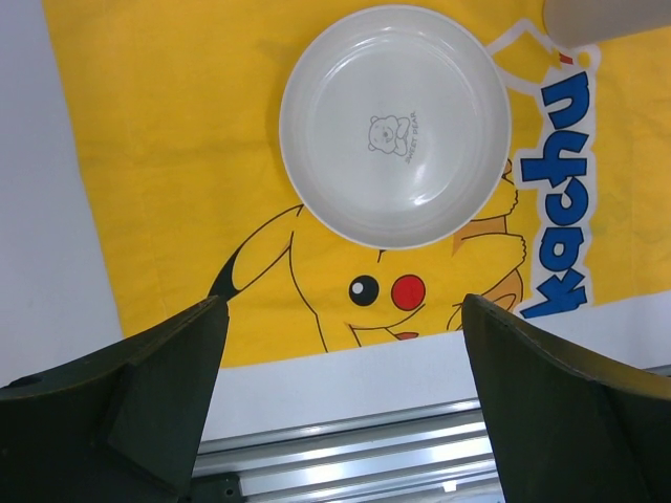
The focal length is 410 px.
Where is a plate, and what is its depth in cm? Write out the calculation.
Pixel: (394, 124)
Edges: (280, 127), (511, 127)
Size in pixels = 511 - 280 = 231 px
Actual size ~ 19.9 cm
Distance = focal length * actual size / size in pixels = 410 * 19.9 / 231 = 35.3 cm
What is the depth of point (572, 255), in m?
0.411
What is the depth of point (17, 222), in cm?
34.6
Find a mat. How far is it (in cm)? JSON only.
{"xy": [179, 156], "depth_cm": 35.0}
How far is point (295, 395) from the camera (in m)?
0.407
